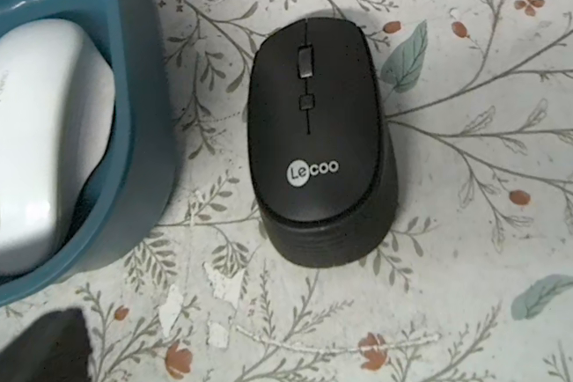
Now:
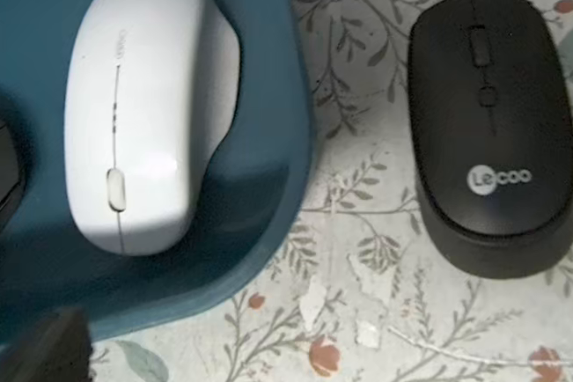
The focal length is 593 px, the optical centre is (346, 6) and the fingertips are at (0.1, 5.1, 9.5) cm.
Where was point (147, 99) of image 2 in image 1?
[23, 129]
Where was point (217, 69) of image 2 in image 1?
[90, 102]
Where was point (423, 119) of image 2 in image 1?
[255, 126]
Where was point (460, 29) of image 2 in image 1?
[292, 49]
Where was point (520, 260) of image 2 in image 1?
[338, 246]
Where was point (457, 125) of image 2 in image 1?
[281, 129]
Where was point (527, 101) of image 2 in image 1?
[342, 104]
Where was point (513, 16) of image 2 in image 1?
[339, 35]
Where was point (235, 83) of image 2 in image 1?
[109, 115]
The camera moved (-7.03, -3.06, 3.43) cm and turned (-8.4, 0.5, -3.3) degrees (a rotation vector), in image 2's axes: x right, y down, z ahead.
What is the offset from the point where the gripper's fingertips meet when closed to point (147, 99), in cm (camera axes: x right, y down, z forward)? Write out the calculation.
In image 1: (23, 129)
Lens distortion: small
With the camera's turn undone = (23, 129) rotated by (8.4, -0.5, 3.3) degrees = (18, 22)
Disparity in x = 18 - 147 = -129 px
Pixels from centre = 18 - 346 = -328 px
Depth = (focal length * move right - pixels from centre * move ahead) / disparity = (593 * (-7.03) - (-328) * 3.43) / (-129) = (-4168.79 - (-1125.04)) / (-129) = -3043.75 / (-129) = 23.6 cm
Right of the camera ~ -7.9 cm
Down from the camera ~ 3.5 cm
Offset = (right, down, depth) - fingertips = (-7.9, 3.5, 23.6) - (0.1, 5.1, 9.5) = (-8.0, -1.6, 14.1) cm
Between the fingers? no
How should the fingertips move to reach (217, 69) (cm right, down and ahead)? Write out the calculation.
In image 1: (90, 102)
Lens distortion: small
With the camera's turn undone = (90, 102) rotated by (8.4, -0.5, 3.3) degrees = (84, 0)
Disparity in x = 84 - 217 = -133 px
Pixels from centre = 84 - 346 = -262 px
Depth = (focal length * move right - pixels from centre * move ahead) / disparity = (593 * (-7.03) - (-262) * 3.43) / (-133) = (-4168.79 - (-898.66)) / (-133) = -3270.13 / (-133) = 24.6 cm
Right of the camera = (x - centre x) * depth / focal length = (217 - 346) * 24.6 / 593 = -5.4 cm
Down from the camera = (y - centre y) * depth / focal length = (69 - 6) * 24.6 / 593 = 2.6 cm
Offset = (right, down, depth) - fingertips = (-5.4, 2.6, 24.6) - (0.1, 5.1, 9.5) = (-5.5, -2.5, 15.1) cm
Between the fingers? no
